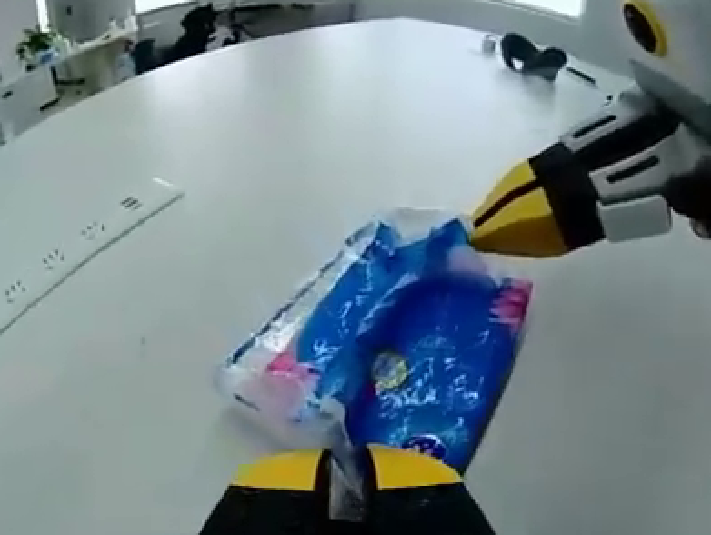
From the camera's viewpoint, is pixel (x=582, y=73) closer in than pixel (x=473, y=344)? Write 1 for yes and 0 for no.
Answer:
0
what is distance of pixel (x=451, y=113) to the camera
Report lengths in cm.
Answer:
45.4
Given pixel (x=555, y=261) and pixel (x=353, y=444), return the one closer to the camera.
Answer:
pixel (x=353, y=444)
